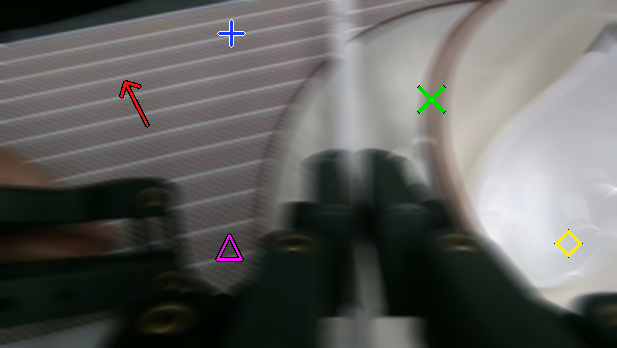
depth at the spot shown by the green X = 8.4 centimeters
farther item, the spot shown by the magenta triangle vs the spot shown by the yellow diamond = the spot shown by the magenta triangle
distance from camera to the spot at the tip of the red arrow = 19.2 centimeters
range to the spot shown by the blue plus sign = 20.0 centimeters
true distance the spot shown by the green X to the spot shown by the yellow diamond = 6.9 centimeters
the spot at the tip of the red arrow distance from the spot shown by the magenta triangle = 10.4 centimeters
